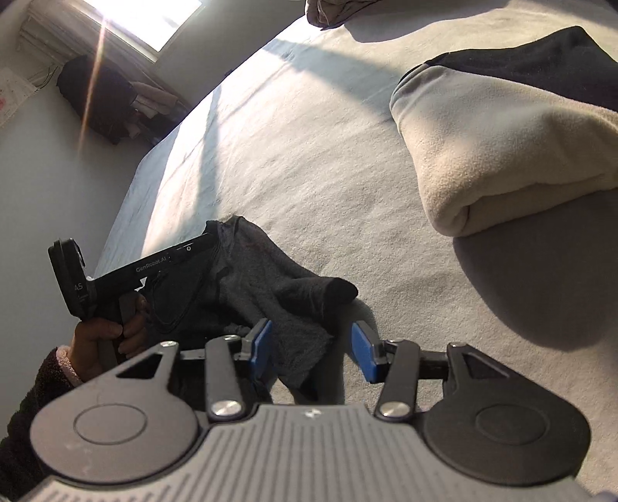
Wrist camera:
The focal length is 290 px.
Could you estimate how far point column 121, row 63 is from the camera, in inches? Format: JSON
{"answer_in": 65.5}
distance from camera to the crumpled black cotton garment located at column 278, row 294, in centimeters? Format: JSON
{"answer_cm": 21.2}
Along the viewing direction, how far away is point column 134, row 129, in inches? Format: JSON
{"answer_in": 78.9}
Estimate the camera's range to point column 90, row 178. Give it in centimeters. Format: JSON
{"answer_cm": 175.8}
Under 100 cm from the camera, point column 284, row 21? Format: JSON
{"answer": false}
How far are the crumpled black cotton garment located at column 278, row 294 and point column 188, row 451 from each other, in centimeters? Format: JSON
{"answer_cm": 17.1}
